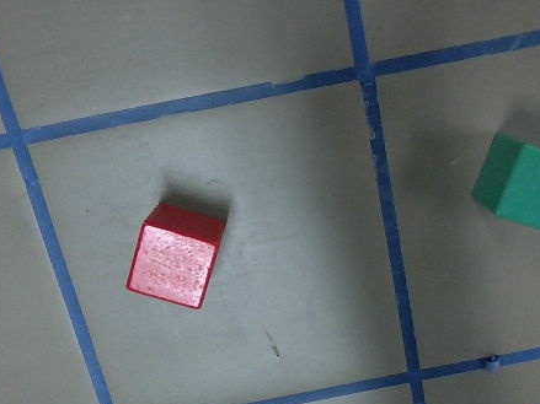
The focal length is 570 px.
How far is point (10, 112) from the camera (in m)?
0.377
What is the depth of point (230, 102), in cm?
38.3
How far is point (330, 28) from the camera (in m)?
0.372
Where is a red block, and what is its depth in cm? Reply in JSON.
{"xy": [178, 241], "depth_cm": 35.6}
